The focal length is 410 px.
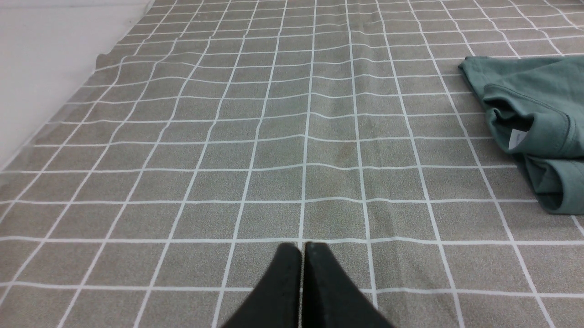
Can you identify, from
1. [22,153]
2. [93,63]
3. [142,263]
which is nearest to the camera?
[142,263]

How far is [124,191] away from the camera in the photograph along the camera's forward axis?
34.1 cm

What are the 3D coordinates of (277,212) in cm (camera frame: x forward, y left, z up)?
(31.0, 1.3, -3.3)

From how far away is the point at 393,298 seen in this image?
24.8 centimetres

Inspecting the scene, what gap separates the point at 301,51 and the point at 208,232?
30.6 cm

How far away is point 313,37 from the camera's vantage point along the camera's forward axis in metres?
0.555

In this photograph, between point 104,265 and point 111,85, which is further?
point 111,85

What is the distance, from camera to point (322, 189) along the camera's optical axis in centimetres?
32.4

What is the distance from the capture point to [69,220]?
0.319 metres

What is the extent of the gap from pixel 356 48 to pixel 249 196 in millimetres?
283

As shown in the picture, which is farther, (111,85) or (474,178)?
(111,85)

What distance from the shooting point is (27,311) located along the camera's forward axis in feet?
0.848

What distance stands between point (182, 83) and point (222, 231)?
240 mm

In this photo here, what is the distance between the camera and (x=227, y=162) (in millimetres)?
361

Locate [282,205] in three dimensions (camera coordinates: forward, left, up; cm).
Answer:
(31.6, 0.9, -2.8)

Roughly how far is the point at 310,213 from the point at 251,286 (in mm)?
73

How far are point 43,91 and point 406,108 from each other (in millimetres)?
413

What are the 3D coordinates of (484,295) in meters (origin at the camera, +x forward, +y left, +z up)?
(0.245, -0.113, -0.075)

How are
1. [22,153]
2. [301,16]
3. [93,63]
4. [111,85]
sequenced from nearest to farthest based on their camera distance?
[22,153] → [111,85] → [93,63] → [301,16]

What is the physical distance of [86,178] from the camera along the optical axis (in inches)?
14.09

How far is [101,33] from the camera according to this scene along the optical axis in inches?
24.27

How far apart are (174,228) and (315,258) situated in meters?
0.224

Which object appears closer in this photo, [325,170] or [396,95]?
[325,170]
